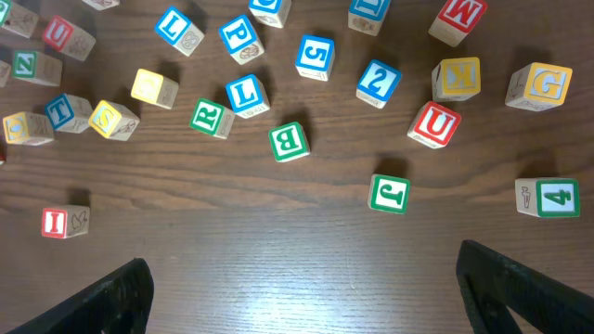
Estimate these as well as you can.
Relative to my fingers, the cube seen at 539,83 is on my right.
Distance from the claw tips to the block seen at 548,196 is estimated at 25.1 cm.
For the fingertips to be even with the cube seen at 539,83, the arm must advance 17.8 cm.
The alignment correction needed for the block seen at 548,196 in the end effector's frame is 20.4 cm to the right and 5.1 cm down.
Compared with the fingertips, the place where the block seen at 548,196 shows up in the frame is higher.
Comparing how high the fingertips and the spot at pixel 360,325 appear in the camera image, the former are higher.
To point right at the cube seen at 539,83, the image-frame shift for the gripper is up.
